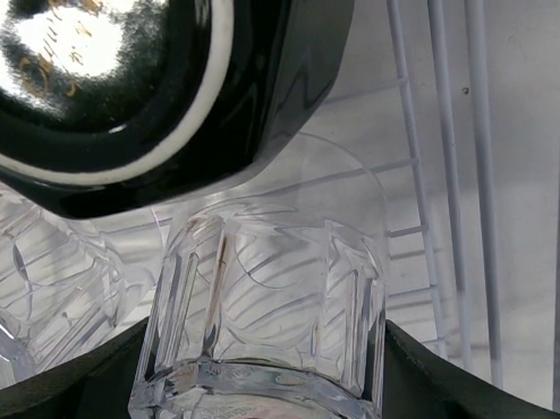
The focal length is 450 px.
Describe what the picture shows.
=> A glossy black piece of dishware with a pale ring on its base sits beside clear drinking glasses on a white wire rack, with dark gripper fingers around one glass.
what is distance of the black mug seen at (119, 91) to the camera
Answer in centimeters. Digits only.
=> 5.7
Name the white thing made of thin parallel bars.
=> a wire rack
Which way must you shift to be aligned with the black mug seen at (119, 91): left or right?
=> left
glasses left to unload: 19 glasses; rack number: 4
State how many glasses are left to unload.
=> 19 glasses
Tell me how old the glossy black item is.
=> can't tell from the photo
